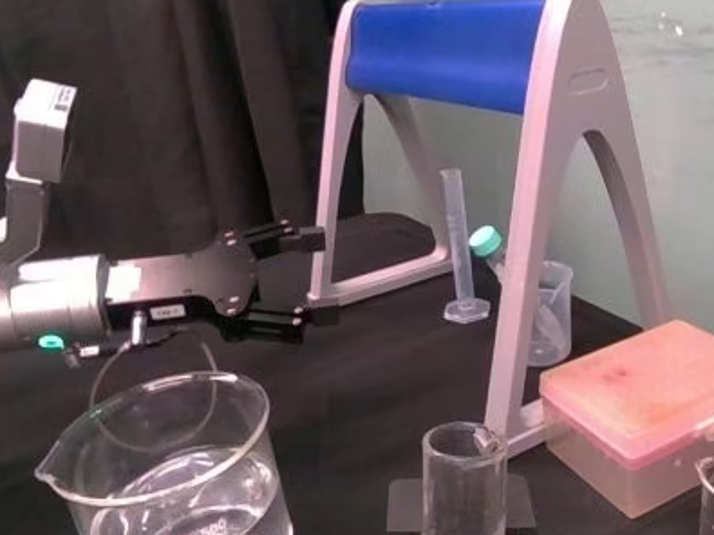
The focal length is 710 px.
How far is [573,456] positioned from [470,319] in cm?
21.9

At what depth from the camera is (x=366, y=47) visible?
599mm

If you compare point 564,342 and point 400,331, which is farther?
point 400,331

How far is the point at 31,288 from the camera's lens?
1.509 ft

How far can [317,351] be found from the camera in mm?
616

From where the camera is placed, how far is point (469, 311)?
0.63m

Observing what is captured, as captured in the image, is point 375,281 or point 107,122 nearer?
point 375,281

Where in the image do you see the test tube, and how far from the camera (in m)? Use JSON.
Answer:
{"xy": [461, 499], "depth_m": 0.144}

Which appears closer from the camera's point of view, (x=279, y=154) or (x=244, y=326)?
(x=244, y=326)

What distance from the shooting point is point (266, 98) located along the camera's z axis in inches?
38.85

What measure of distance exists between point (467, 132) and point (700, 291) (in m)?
0.49

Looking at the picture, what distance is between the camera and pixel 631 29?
82.1 cm

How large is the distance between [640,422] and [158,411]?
25.0 cm

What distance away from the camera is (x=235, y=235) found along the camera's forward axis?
1.694 feet

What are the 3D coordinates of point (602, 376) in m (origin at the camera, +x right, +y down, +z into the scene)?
(0.147, 0.065, 0.415)

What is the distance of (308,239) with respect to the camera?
0.52 metres

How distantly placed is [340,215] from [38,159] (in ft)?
3.15

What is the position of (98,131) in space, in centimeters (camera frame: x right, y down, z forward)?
(-44.2, -23.6, 125.6)
